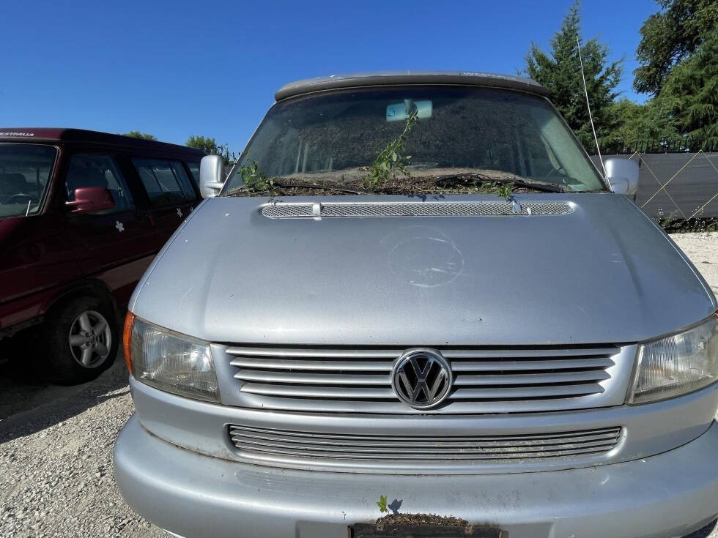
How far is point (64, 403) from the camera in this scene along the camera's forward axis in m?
3.21

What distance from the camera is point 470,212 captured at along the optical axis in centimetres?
175

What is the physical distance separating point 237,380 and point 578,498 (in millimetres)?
1048

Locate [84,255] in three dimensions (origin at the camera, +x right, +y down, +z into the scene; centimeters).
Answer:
(-208, -9, 358)

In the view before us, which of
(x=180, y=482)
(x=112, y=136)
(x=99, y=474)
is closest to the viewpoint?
(x=180, y=482)

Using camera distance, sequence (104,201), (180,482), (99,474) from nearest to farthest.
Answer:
(180,482), (99,474), (104,201)

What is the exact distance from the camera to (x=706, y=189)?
34.4 feet

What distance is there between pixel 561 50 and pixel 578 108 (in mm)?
2781

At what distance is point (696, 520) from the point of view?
1.18 m

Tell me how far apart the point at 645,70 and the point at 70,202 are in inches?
1015

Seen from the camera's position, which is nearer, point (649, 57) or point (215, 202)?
point (215, 202)

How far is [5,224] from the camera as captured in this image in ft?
10.2

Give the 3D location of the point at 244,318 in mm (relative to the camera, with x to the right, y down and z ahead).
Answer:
(-345, 155, 1376)

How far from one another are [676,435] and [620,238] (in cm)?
70

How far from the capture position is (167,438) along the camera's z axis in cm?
147

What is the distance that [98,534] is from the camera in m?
1.99

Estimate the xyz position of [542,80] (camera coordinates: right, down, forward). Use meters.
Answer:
(8.64, -8.77, 20.72)

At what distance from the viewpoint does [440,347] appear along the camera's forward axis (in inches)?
49.9

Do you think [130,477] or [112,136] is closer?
[130,477]

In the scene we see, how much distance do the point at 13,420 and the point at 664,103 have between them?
1898 cm

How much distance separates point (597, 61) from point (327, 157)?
2322cm

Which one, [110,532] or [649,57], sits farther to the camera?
[649,57]

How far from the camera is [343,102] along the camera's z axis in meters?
2.50
